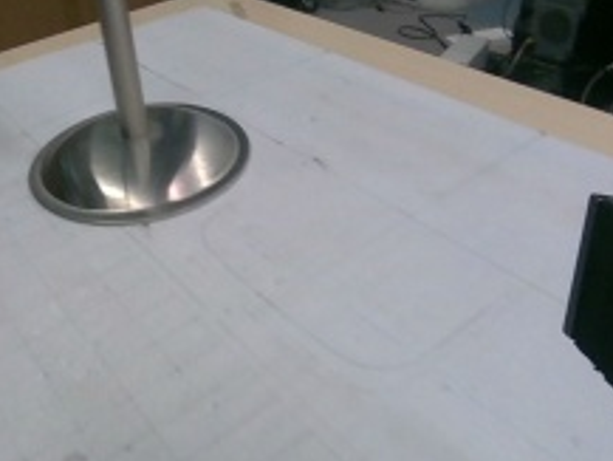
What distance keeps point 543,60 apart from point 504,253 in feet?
4.842

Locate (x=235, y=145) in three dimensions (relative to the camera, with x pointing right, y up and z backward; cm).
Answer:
(-4.7, 5.6, -40.0)

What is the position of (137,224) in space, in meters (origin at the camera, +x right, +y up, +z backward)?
(-0.097, 0.003, -0.342)

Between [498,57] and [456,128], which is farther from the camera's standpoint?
[498,57]

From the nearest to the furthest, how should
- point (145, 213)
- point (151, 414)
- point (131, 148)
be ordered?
point (151, 414), point (145, 213), point (131, 148)

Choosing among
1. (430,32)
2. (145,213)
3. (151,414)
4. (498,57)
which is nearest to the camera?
(151,414)

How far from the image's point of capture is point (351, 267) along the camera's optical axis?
0.314 metres

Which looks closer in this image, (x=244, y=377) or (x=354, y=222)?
(x=244, y=377)

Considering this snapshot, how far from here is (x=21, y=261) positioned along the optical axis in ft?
1.044

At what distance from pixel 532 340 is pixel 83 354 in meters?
0.194

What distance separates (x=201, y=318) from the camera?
28.7 cm

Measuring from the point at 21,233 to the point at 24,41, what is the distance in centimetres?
169.9

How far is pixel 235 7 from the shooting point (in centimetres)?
68.9

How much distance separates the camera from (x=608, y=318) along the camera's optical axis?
9.3 centimetres

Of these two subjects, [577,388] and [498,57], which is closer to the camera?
[577,388]

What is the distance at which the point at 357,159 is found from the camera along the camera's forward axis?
39.3 cm

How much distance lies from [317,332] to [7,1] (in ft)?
5.915

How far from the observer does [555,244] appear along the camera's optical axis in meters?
0.326

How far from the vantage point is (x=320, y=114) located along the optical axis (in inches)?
17.40

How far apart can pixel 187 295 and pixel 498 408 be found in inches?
5.62

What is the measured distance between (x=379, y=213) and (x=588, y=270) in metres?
0.253

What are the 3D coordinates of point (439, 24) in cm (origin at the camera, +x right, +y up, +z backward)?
(48.2, 76.6, -233.6)

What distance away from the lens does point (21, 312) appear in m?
0.289
